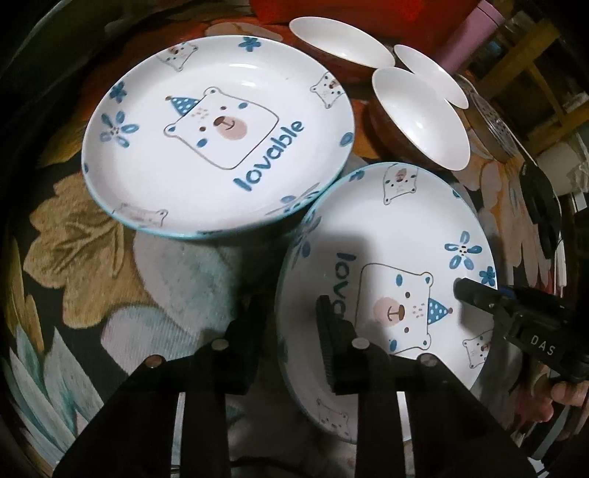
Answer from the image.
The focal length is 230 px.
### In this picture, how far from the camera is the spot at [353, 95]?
0.188 metres

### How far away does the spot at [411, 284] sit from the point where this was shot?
0.146 metres

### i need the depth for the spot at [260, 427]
0.111 metres

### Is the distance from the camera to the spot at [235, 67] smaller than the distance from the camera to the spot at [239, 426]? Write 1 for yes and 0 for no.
0

